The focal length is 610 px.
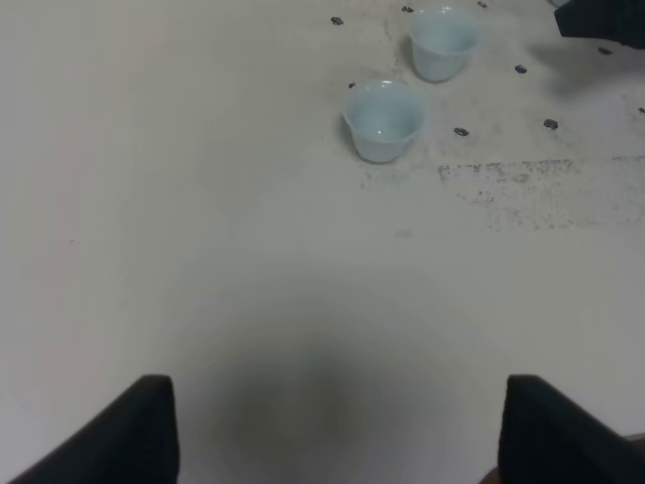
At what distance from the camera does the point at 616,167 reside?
17.12 inches

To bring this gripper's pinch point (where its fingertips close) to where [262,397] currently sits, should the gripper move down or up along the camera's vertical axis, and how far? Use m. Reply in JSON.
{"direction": "down", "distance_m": 0.052}

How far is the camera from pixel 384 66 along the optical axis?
0.48 m

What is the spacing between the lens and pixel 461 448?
12.78 inches

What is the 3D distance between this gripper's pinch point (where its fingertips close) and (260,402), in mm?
217

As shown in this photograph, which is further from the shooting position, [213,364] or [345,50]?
[345,50]

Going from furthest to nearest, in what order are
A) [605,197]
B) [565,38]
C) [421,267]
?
[565,38] > [605,197] > [421,267]

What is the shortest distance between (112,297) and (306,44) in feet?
0.84

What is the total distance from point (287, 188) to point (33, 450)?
0.694 ft

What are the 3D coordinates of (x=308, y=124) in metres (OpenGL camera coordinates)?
(-0.014, 0.088, -0.443)

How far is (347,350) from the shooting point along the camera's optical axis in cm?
35.0

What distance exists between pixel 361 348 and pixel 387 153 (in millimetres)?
135

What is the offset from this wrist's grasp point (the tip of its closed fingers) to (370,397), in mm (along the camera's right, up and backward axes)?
(20, -53, -212)

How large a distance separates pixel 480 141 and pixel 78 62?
30.5 centimetres

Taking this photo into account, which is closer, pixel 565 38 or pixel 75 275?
pixel 75 275

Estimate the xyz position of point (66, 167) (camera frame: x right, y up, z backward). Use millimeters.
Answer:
(-174, 52, -409)

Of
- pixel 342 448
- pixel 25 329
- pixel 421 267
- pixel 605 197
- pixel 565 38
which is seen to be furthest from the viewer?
pixel 565 38

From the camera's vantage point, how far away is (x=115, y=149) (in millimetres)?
420

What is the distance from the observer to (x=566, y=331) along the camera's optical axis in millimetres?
364

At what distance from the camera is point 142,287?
1.192 feet

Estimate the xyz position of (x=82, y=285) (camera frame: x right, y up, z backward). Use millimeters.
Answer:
(-144, -23, -362)

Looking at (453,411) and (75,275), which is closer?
(453,411)

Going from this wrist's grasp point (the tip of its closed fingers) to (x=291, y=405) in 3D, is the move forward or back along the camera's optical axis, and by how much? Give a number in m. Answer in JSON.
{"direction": "forward", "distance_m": 0.207}

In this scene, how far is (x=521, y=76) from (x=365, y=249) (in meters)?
0.21

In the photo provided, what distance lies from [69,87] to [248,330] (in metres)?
0.24

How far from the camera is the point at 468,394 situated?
340mm

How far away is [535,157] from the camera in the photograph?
0.44 m
